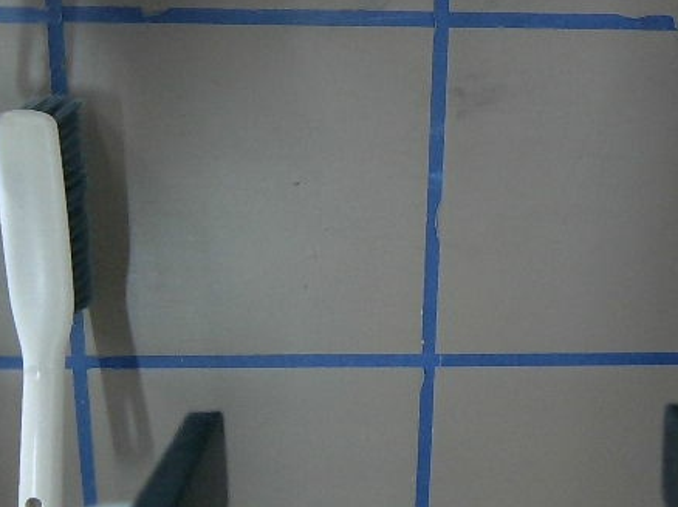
Q1. The brush at (37, 139) is the target. How far do I shift sideways and vertically to align?
(A) left: 21 cm, up: 5 cm (B) right: 21 cm, up: 5 cm (C) left: 21 cm, down: 5 cm (D) right: 21 cm, down: 5 cm
A1. (A) left: 21 cm, up: 5 cm

Q2. In the direction the gripper is pointing, how far off is the brush at (37, 139)?
(A) 26 cm (B) 13 cm
A2. (A) 26 cm

